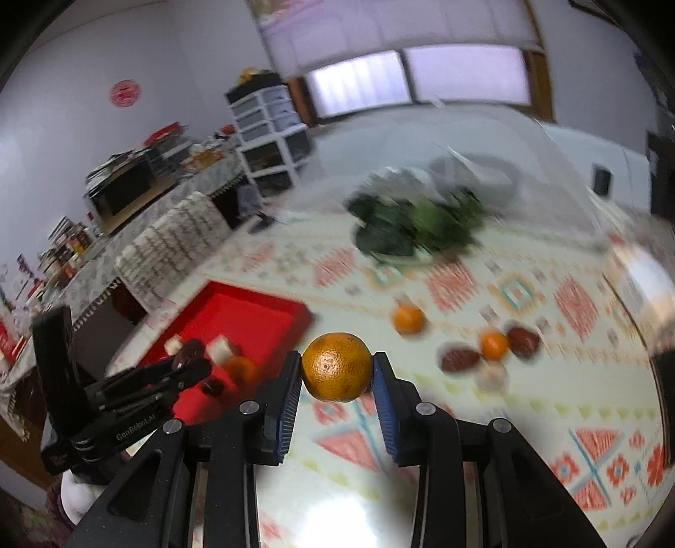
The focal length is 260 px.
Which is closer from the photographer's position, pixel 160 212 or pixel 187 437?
pixel 187 437

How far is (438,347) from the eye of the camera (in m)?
0.26

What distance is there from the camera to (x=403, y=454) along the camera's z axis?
6.3 cm

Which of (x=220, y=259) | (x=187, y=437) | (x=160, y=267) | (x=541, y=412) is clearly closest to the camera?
(x=187, y=437)

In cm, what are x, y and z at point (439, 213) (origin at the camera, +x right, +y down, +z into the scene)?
(14.2, -8.7, 33.9)

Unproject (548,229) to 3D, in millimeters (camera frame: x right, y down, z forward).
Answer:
(346, -80, 318)

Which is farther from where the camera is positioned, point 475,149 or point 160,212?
point 160,212

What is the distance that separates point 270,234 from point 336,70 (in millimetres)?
1400

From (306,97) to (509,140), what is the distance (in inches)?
60.93

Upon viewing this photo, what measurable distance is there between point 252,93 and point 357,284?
145.2cm

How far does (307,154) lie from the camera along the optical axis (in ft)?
5.00

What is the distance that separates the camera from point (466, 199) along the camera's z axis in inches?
13.77

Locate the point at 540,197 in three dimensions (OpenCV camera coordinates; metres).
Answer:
(0.344, -0.137, 0.329)

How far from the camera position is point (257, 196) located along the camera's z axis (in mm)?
581

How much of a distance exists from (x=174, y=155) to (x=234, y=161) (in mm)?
439

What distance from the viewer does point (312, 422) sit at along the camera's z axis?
0.746 feet

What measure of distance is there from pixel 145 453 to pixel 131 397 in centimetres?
11.9

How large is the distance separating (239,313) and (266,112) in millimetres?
1356

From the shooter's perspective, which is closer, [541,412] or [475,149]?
[541,412]

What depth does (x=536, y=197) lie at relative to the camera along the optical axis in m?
0.34

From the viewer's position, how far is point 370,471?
0.575 feet

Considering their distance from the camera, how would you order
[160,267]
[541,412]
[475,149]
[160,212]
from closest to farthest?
[541,412]
[475,149]
[160,267]
[160,212]

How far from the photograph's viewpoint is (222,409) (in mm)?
256
